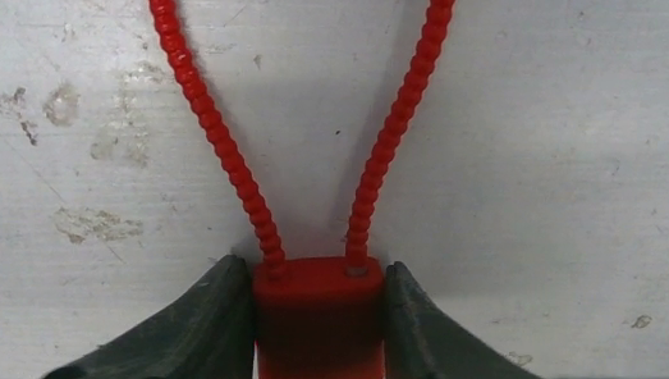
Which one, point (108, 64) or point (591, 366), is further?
point (591, 366)

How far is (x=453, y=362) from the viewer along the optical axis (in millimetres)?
79

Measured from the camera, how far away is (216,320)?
10.0 cm

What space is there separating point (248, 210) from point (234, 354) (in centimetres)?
3.8

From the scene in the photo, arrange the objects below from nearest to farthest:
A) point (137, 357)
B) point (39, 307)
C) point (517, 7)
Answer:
1. point (137, 357)
2. point (517, 7)
3. point (39, 307)

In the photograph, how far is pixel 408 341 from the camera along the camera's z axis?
0.300 ft

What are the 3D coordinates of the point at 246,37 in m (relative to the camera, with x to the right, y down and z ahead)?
(-0.019, -0.033, 0.122)

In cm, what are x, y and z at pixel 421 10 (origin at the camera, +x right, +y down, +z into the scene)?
(1.9, -3.8, 12.1)

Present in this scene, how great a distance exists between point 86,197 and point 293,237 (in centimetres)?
5.3

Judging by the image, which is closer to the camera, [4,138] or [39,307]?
[4,138]

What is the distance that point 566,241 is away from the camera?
0.15 meters

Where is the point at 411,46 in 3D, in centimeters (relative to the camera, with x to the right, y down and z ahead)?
(1.7, -3.2, 12.4)

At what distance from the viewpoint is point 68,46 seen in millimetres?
122

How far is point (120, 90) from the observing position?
0.416ft

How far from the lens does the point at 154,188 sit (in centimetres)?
13.9

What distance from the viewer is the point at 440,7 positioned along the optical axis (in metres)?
0.12

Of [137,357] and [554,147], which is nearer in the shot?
[137,357]

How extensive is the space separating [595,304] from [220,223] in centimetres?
11.0

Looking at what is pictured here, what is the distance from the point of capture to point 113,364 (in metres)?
0.08

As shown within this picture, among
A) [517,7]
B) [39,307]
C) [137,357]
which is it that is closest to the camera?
[137,357]

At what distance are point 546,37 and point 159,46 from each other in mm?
86

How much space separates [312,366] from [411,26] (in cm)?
8.5
